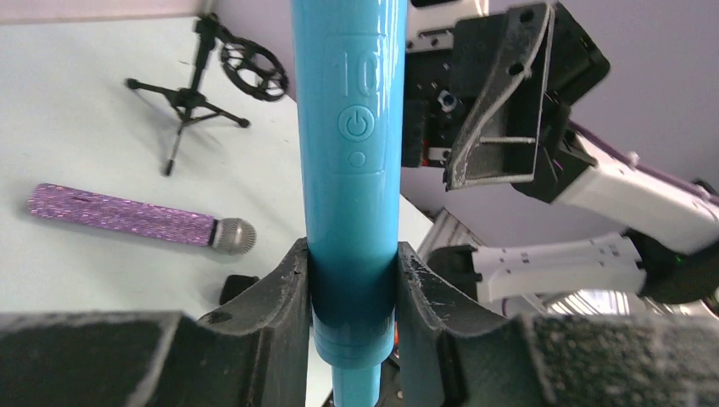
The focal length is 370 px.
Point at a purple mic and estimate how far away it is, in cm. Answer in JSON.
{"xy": [58, 203], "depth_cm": 39.0}
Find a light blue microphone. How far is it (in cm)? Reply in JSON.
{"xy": [348, 30], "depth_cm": 9.6}
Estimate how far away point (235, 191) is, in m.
0.56
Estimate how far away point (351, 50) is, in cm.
9.8
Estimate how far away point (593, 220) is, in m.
0.70
